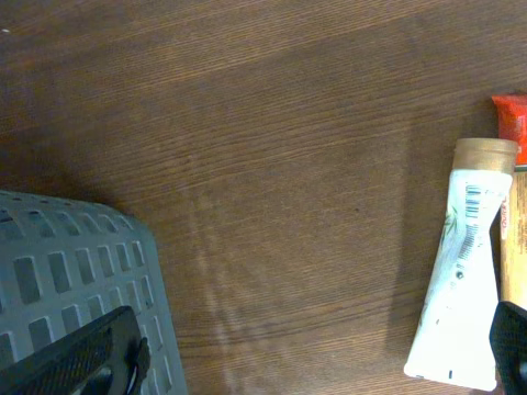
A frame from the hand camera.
1. How far does the TCP still need to travel forward to reach the level of the white tube near 451,358? I need it in mm. No need to be exact.
~145 mm.
2. Does the white tube near 451,358 lie on the left-hand or right-hand side of the gripper?
Right.
3. On the wrist camera, does the arm need to shift up or down to be pointed dead at the white tube near 451,358?
Down.
4. Tell me whether the jaws would still fall short of the grey slotted basket near 60,254 once pushed 200 mm along their axis. (Y/N)
N.
5. To grab the grey slotted basket near 60,254, do I steer left or right?
Left.
